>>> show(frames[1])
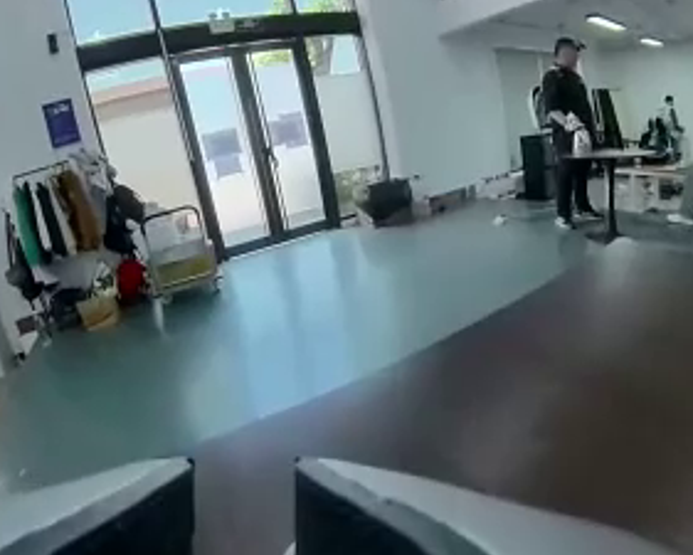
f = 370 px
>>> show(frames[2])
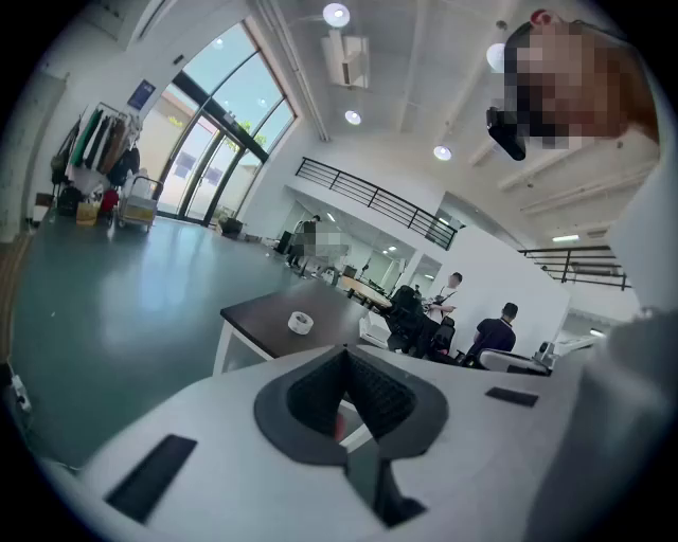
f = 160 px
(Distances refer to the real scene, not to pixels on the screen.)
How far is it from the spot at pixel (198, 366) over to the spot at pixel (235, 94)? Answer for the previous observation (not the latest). Just about 324 centimetres.
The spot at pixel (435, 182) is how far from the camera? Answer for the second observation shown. It's roughly 479 centimetres from the lens.
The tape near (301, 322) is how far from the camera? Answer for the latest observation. That's 76 centimetres.
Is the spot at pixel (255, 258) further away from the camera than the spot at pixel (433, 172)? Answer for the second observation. no
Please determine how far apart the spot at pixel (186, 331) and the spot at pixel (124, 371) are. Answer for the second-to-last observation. About 57 centimetres, straight-line.
